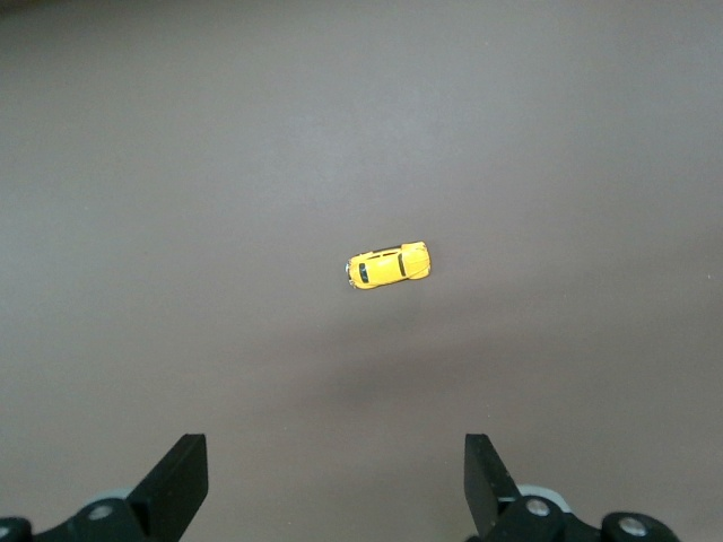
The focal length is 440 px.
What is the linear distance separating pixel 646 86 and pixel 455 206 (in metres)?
0.28

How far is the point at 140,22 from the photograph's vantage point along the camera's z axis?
55.0 cm

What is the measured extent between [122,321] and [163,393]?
11.7 centimetres

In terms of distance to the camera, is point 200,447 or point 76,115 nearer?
point 200,447

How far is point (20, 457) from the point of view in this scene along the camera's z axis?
64.5cm

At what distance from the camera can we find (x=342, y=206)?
0.58 metres

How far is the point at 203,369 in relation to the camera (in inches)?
24.26

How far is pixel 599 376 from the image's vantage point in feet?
1.97

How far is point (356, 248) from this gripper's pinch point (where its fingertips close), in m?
0.43

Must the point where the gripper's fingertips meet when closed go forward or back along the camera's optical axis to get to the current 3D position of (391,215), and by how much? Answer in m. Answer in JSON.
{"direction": "forward", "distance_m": 0.413}

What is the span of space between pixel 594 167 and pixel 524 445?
39.1 centimetres

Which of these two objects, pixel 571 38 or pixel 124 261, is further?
pixel 124 261

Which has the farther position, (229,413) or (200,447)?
(229,413)

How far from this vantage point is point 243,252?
590 millimetres

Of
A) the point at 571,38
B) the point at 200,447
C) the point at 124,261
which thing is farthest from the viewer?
the point at 124,261

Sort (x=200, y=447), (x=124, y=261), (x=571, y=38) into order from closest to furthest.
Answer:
(x=200, y=447)
(x=571, y=38)
(x=124, y=261)

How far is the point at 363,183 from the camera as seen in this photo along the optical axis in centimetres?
57.2

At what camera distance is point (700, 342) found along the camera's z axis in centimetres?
58.8

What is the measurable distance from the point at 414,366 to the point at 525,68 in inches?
16.24

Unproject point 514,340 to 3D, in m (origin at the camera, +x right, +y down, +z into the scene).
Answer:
(0.204, 0.088, 0.596)

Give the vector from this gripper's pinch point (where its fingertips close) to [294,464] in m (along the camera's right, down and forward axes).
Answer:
(-0.092, 0.212, 0.469)

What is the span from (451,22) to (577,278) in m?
0.37

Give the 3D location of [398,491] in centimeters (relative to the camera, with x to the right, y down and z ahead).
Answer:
(4.8, 31.4, 63.4)

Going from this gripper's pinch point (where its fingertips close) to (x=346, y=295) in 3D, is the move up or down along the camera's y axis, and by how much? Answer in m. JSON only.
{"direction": "up", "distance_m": 0.036}

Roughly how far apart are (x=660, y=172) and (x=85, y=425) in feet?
2.84

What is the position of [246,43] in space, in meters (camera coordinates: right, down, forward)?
(-0.150, -0.295, 0.550)

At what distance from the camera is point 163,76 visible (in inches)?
22.02
